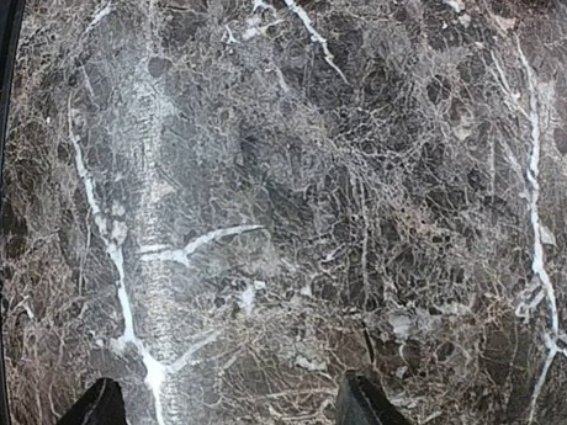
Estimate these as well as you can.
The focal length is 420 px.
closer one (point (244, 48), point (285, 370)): point (285, 370)
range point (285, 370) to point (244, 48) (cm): 18.9
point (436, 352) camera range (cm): 20.0
